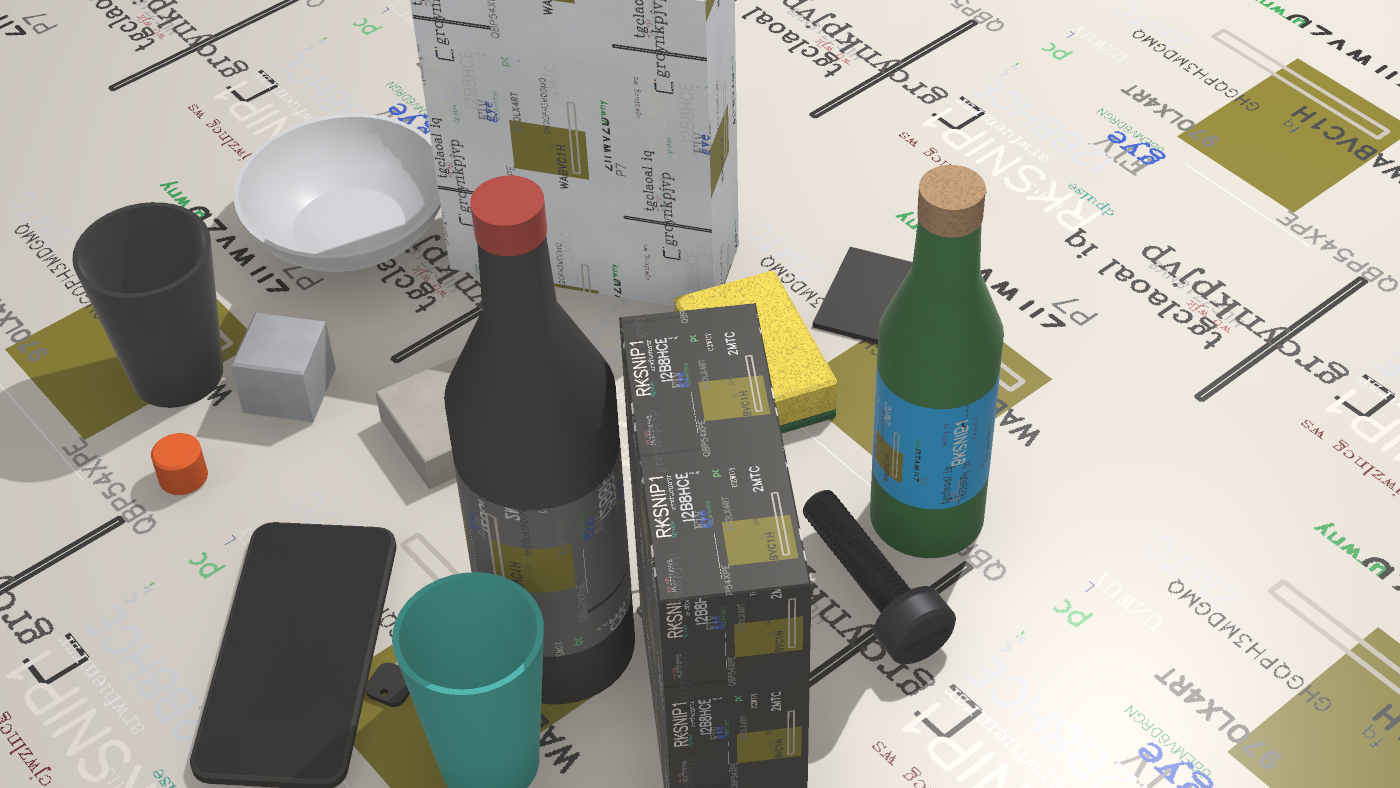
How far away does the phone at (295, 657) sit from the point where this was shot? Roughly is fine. 44 inches
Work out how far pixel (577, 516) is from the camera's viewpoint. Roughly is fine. 40 inches
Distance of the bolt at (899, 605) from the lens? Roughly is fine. 43 inches
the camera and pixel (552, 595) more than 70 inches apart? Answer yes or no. No
